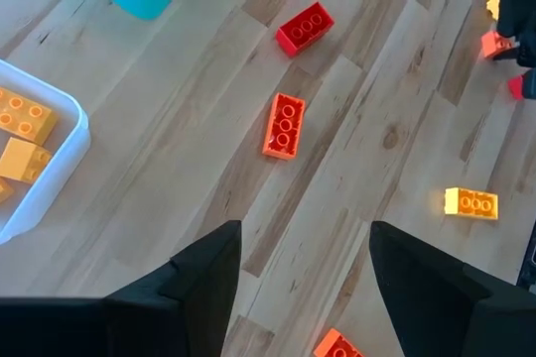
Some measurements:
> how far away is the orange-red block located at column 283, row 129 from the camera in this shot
Around 35.0 cm
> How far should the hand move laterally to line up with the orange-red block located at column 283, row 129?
0.9 cm left
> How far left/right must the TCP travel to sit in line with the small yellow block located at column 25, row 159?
22.0 cm left
